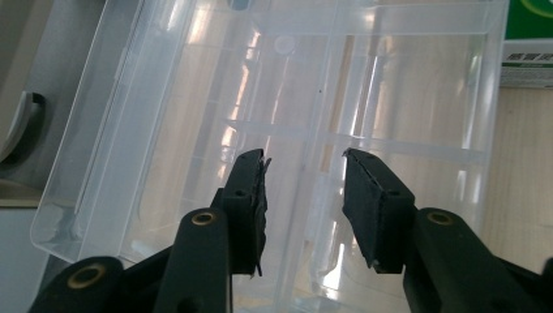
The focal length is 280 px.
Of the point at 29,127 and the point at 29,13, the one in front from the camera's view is the point at 29,13.
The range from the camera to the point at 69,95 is 1.41 meters.
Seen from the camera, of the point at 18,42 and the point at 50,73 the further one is the point at 50,73.
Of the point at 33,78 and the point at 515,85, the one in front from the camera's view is the point at 515,85.
